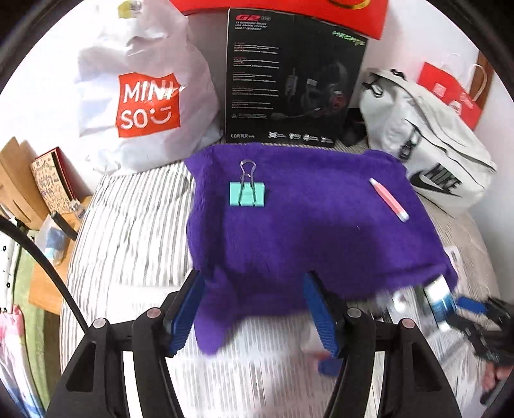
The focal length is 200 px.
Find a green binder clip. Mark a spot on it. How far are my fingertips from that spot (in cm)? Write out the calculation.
Where the fingertips would meet: pixel (253, 274), depth ≈ 13.1 cm
Green binder clip: pixel (245, 193), depth ≈ 23.4 cm
Ahead = object depth - fingertip depth = 23.4 - 13.1 = 10.3 cm
Right of the fingertips ≈ -1.0 cm
Down from the fingertips ≈ -7.0 cm
Total distance = sqrt(ahead^2 + right^2 + down^2) = sqrt(10.3^2 + (-1.0)^2 + (-7.0)^2) = 12.5 cm
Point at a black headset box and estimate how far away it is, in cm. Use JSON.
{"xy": [293, 68], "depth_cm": 21.5}
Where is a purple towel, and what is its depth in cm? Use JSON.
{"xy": [323, 219], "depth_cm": 23.6}
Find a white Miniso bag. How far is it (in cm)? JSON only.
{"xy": [148, 106], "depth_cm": 17.2}
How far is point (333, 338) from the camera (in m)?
0.066
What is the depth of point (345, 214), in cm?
24.4
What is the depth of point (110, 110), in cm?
16.9
